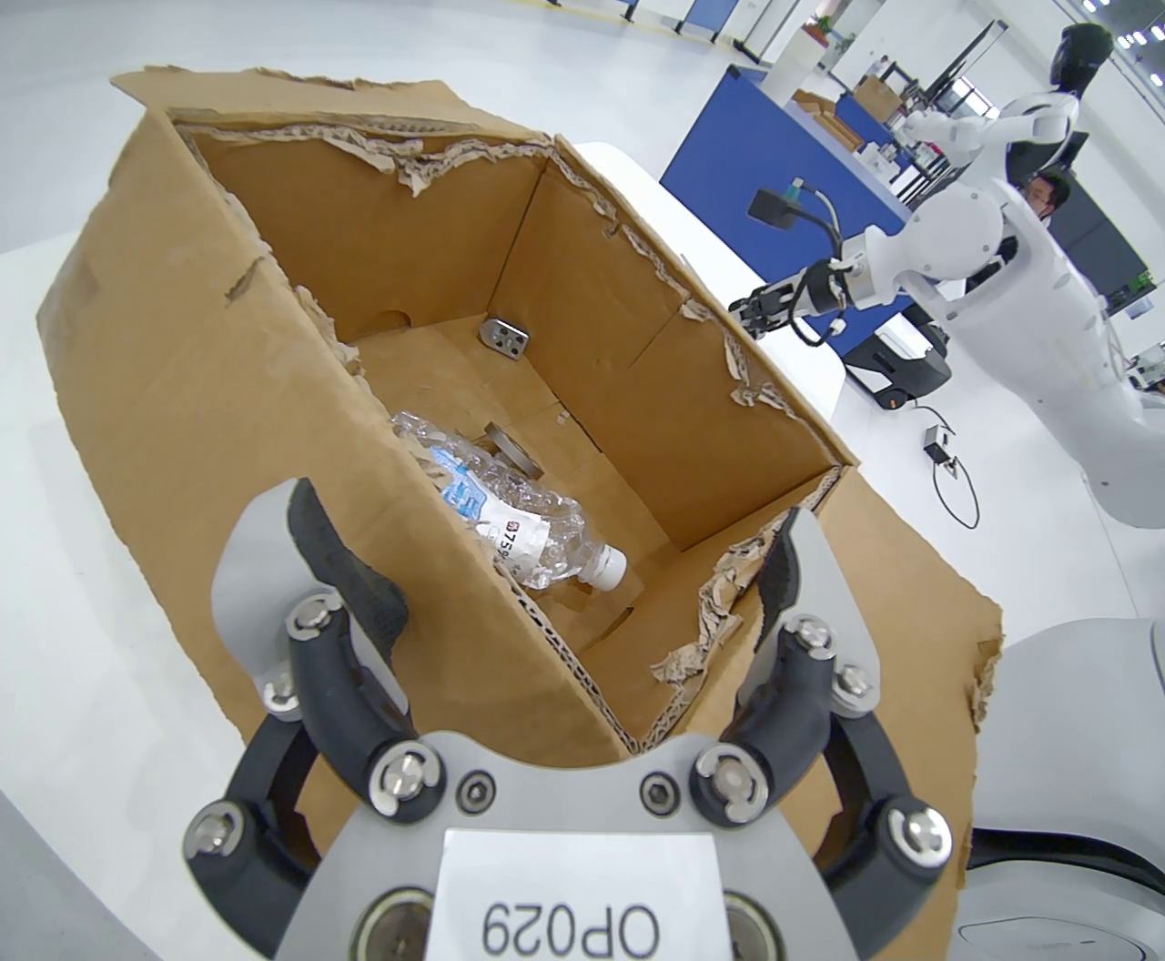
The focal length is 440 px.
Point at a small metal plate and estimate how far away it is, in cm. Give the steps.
Position in the image: (503, 338)
Endpoints: (480, 326), (524, 348)
Span in pixels = √((524 - 480)² + (348 - 326)²) = 49 px
Real span ≈ 4.3 cm
Depth = focal length · real span / span in pixels = 440 · 4.3 / 49 = 38.6 cm
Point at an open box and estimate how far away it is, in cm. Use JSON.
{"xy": [182, 365], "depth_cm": 14.3}
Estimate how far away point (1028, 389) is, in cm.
37.0
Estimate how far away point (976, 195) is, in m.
0.336
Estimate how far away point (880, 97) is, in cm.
244.2
